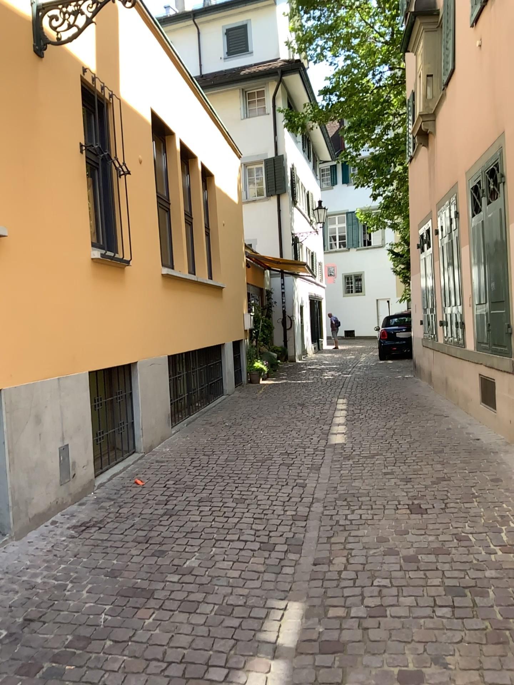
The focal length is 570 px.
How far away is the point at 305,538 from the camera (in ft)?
12.3

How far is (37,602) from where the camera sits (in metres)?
3.00

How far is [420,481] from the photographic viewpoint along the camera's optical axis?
4.70 m

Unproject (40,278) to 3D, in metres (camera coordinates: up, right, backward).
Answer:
(0.47, -1.64, -4.28)

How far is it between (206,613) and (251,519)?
4.25ft

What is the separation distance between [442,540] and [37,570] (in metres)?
2.45

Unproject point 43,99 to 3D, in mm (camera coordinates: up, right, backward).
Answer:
(1896, -1689, -4473)

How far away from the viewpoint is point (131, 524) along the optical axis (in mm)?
4066

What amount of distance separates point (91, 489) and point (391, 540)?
2573mm

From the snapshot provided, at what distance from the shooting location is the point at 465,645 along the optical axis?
245 centimetres

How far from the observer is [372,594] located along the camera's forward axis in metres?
2.94

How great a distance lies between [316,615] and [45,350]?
274 cm

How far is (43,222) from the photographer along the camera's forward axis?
4.36 metres

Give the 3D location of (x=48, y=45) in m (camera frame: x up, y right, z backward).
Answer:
(2.34, -1.66, -4.51)

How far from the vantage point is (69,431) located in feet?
15.1

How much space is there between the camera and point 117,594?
3064 millimetres
